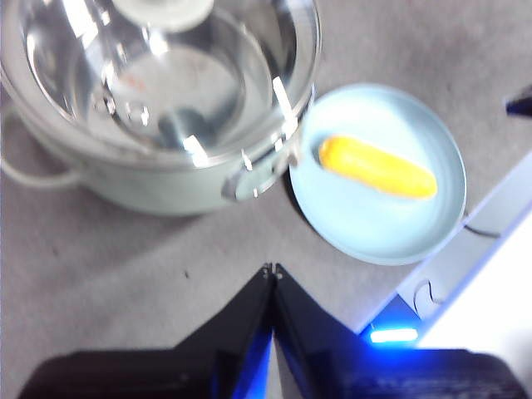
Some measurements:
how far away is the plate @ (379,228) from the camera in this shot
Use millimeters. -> roughly 411 millimeters
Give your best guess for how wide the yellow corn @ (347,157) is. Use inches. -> roughly 1.5 inches
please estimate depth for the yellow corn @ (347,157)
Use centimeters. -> roughly 40.1 centimeters
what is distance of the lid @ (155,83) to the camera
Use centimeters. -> roughly 39.1 centimeters
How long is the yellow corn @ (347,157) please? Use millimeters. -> roughly 135 millimeters
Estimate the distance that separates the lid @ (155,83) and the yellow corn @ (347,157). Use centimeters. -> roughly 21.4 centimeters
